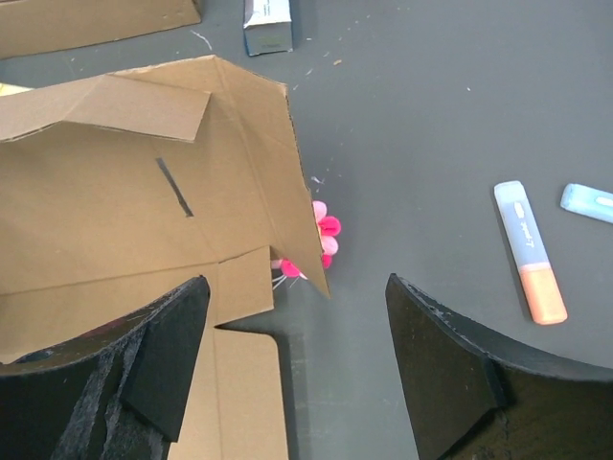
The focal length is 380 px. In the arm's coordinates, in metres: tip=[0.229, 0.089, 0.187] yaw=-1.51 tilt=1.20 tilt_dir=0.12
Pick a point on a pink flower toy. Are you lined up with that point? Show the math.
Pink flower toy: pixel (329, 225)
Going straight down, the gripper lands at: (330, 323)
Offset right in the picture ≈ 0.002 m
Offset up in the picture ≈ 0.077 m
Picture right, in the arm's axes = (cos(yaw), sin(yaw)) = (cos(-1.51), sin(-1.51)) = (0.061, -0.998)
Picture up, in the arm's axes = (-sin(yaw), cos(yaw)) = (0.998, 0.061)
Move = offset right * picture right + offset up * picture up = 0.002 * (0.061, -0.998) + 0.077 * (0.998, 0.061) = (0.077, 0.003) m
Goal = tip + move = (0.229, 0.089) + (0.077, 0.003) = (0.306, 0.092) m
Distance to move = sqrt(0.077^2 + 0.003^2) = 0.077 m
Lined up (within 0.02 m)? 0.077 >= 0.02, so no
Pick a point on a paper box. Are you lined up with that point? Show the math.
Paper box: pixel (149, 177)
Going straight down, the gripper lands at: (330, 323)
Offset right in the picture ≈ -0.109 m
Offset up in the picture ≈ 0.085 m
Picture right, in the arm's axes = (cos(yaw), sin(yaw)) = (cos(-1.51), sin(-1.51)) = (0.061, -0.998)
Picture up, in the arm's axes = (-sin(yaw), cos(yaw)) = (0.998, 0.061)
Move = offset right * picture right + offset up * picture up = -0.109 * (0.061, -0.998) + 0.085 * (0.998, 0.061) = (0.078, 0.114) m
Goal = tip + move = (0.229, 0.089) + (0.078, 0.114) = (0.307, 0.203) m
Distance to move = sqrt(0.078^2 + 0.114^2) = 0.138 m
Lined up (within 0.02 m)? 0.138 >= 0.02, so no
